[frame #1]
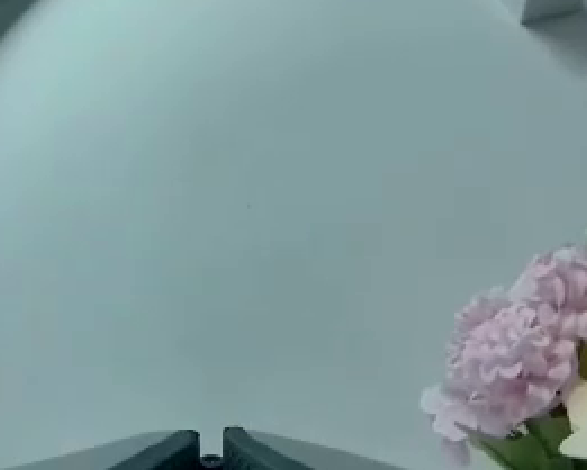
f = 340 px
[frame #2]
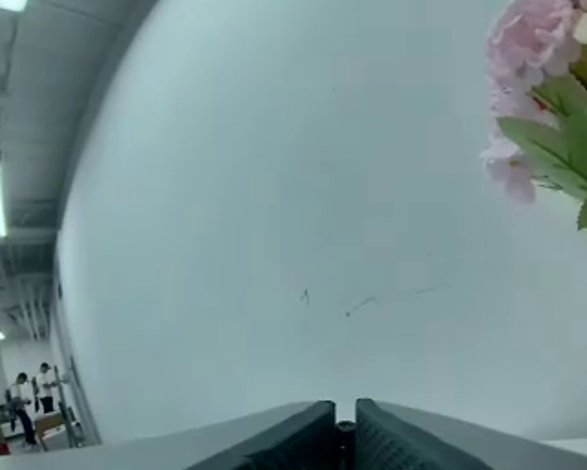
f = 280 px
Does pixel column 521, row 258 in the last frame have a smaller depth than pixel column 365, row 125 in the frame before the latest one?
Yes.
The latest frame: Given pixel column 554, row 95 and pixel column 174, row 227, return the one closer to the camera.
pixel column 554, row 95
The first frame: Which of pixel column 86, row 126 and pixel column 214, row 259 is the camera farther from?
pixel column 86, row 126
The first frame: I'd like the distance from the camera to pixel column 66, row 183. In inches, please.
19.4
